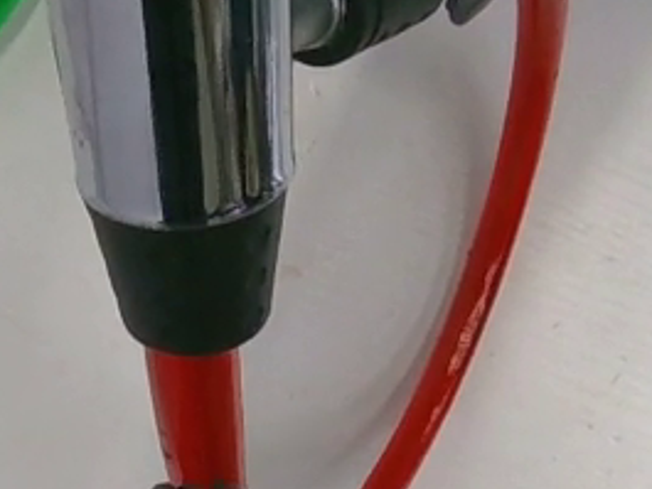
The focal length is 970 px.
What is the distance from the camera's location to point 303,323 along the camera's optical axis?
32.5 cm

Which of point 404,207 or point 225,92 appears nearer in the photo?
point 225,92

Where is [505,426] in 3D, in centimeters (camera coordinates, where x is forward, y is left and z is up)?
(32.0, -5.8, -6.0)

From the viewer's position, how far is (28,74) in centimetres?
33.2

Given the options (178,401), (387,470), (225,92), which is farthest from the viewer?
(387,470)

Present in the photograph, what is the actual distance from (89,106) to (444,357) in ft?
0.766

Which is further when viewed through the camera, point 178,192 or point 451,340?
point 451,340

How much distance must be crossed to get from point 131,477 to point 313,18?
0.243m

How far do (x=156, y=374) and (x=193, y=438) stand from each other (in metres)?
0.013

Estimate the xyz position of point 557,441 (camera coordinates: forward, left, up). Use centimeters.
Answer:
(31.8, -7.5, -6.4)

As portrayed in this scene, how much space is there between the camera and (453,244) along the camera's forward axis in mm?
321

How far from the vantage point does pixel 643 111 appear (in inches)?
12.51

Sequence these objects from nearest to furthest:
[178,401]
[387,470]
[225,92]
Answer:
1. [225,92]
2. [178,401]
3. [387,470]

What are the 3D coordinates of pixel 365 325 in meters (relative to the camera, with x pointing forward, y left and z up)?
(0.323, -0.013, -0.027)

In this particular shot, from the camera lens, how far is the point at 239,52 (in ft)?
0.320

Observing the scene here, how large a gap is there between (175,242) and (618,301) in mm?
239

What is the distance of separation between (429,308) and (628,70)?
0.308 feet

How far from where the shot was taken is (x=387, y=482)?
0.317 metres

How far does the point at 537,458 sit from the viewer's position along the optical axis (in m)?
0.319

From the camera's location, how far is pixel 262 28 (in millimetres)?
98

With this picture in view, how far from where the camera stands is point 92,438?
33.0 cm
